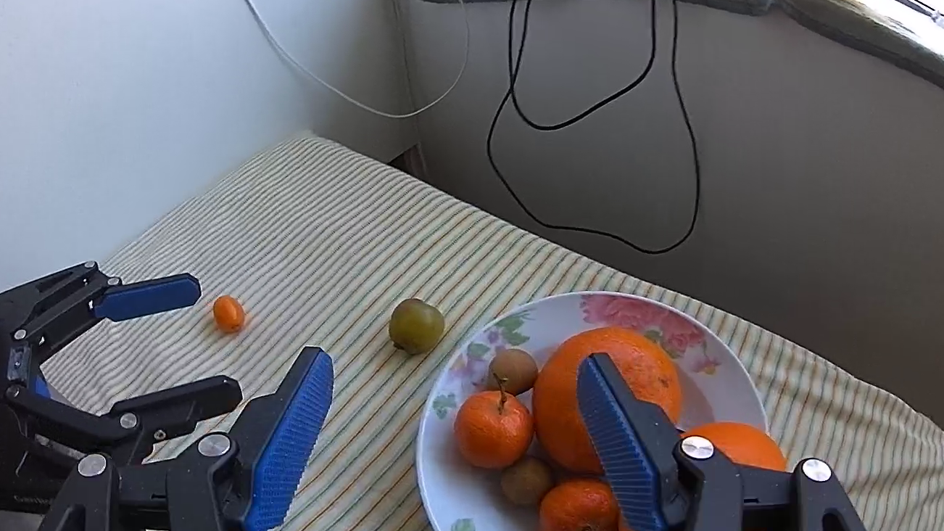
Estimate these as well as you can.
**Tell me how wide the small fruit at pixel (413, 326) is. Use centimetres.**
3.2

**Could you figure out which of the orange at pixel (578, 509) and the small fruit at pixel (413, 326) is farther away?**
small fruit

